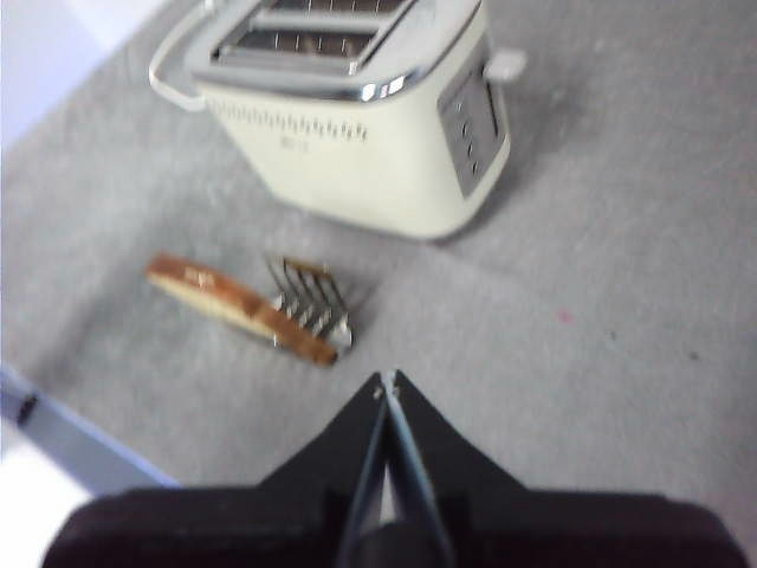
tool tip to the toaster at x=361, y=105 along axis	27.3 cm
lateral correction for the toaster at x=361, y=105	left
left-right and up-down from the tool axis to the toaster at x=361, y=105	left: 1.8 cm and up: 5.3 cm
